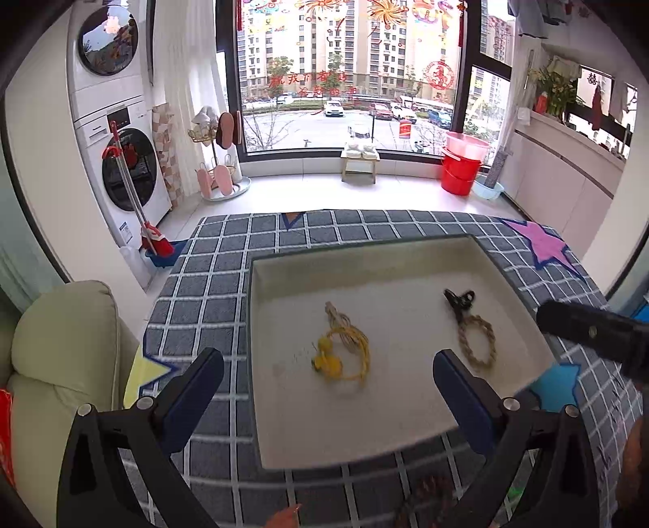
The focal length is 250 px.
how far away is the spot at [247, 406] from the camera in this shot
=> Maybe 18.3 cm.
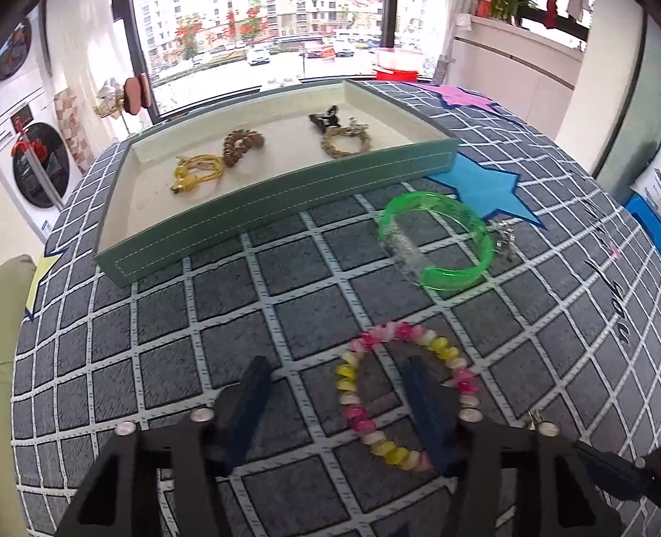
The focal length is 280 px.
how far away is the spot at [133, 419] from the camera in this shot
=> Maybe 10.1 cm.
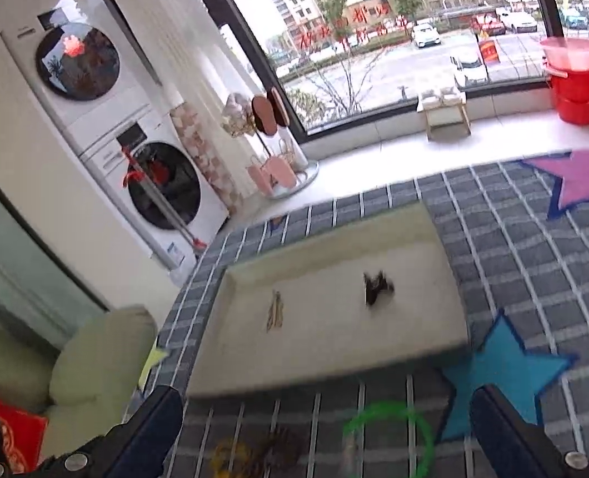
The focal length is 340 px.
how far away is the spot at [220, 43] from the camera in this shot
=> Maybe 176.0 cm.
